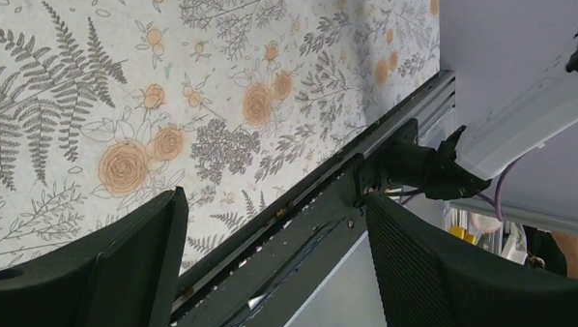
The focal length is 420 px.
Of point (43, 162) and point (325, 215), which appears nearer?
point (43, 162)

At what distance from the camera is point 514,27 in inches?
29.06

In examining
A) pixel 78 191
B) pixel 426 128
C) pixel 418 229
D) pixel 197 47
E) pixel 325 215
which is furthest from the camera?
pixel 426 128

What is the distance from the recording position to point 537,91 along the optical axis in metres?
0.402

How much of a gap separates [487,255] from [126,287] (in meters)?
0.077

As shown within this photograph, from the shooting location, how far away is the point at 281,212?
1.532 feet

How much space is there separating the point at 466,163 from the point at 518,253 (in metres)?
1.161

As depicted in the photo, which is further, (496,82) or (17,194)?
(496,82)

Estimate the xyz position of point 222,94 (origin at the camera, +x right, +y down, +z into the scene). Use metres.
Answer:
(-0.058, -0.061, 0.362)

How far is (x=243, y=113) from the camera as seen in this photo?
38.7 centimetres

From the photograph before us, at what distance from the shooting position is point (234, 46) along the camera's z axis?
1.192 ft

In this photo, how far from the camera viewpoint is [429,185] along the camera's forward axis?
1.888ft

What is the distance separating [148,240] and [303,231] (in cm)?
40.4

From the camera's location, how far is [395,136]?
64.4cm

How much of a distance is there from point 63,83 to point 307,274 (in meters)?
0.365

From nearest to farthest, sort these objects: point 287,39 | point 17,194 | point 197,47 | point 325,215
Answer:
point 17,194, point 197,47, point 287,39, point 325,215

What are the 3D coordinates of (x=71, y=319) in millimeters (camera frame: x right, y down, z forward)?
(-36, 26, 69)

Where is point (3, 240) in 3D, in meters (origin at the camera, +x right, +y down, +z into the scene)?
(-0.172, 0.046, 0.246)

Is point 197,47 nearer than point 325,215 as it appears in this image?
Yes

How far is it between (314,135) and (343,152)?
0.082 metres

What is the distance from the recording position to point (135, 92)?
0.297 m

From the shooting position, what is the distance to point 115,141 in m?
0.291

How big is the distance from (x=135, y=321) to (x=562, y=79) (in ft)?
1.343
